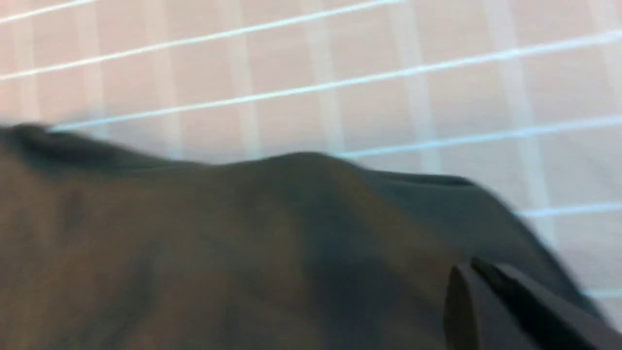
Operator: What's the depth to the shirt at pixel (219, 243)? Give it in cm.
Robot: ~24.3 centimetres
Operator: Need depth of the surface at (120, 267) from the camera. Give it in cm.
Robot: ~25.6 centimetres
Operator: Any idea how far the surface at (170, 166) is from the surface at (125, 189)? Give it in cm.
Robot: ~3.0 centimetres
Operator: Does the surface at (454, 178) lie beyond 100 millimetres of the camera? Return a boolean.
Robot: True
